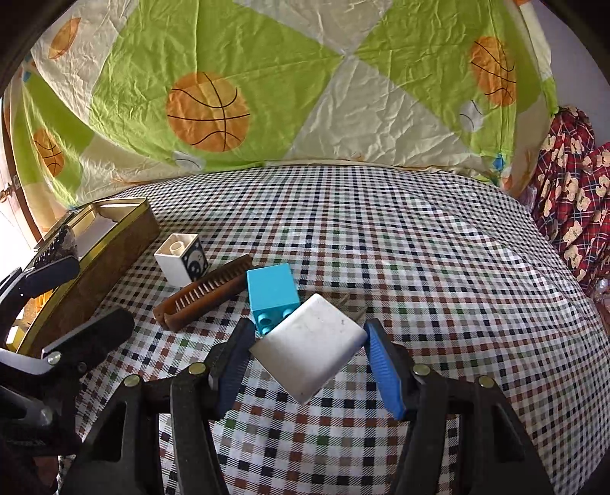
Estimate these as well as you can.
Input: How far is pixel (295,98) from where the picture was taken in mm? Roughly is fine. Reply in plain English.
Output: Maybe 309 millimetres.
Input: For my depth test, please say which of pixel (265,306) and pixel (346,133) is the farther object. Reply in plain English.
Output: pixel (346,133)
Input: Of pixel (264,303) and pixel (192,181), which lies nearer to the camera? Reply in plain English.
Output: Pixel (264,303) is closer.
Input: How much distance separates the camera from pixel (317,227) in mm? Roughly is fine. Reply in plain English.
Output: It's 255 millimetres away.
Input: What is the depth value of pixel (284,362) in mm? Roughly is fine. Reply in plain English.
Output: Somewhere near 98 millimetres.
